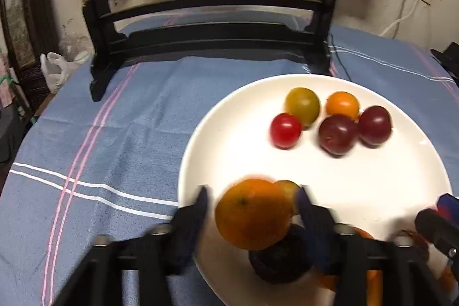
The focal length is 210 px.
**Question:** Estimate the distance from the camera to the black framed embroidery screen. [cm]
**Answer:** The depth is 25.7 cm.

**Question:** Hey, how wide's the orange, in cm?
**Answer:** 3.9 cm, roughly.

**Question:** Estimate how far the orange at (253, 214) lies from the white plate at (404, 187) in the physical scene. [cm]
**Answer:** Estimated: 17.7 cm.

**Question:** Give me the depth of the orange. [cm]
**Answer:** 8.9 cm.

